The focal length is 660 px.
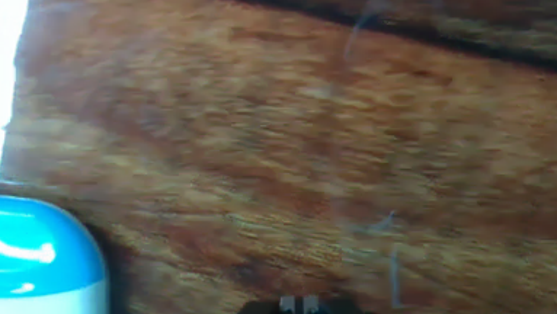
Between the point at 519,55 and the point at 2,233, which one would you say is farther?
the point at 2,233

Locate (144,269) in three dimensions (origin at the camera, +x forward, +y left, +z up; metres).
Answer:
(0.387, 0.077, -0.065)

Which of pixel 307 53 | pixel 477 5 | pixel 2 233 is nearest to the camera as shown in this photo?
pixel 477 5

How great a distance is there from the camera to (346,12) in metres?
0.33

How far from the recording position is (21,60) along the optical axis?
0.37 meters

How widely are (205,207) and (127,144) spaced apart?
5.6cm

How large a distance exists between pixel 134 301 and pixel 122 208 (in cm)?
5.7

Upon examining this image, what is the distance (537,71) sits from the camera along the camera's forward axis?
0.32 m

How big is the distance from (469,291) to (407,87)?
4.58 inches

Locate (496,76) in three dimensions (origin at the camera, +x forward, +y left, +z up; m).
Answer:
(0.325, -0.110, 0.041)

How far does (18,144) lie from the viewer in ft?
1.25

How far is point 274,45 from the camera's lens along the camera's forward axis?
341 millimetres

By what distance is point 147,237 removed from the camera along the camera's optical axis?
382 millimetres

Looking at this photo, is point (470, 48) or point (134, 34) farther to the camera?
point (134, 34)

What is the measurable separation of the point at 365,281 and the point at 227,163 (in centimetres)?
10.0

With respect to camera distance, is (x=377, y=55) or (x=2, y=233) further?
(x=2, y=233)

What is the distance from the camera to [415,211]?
350 mm

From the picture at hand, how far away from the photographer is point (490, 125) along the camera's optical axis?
13.05 inches

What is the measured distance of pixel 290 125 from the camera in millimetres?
350

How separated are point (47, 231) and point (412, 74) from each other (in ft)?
0.70

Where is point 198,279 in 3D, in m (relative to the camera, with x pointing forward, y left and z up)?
(0.383, 0.046, -0.070)

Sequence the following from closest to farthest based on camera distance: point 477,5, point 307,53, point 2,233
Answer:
point 477,5, point 307,53, point 2,233

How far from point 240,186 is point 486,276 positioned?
0.14m
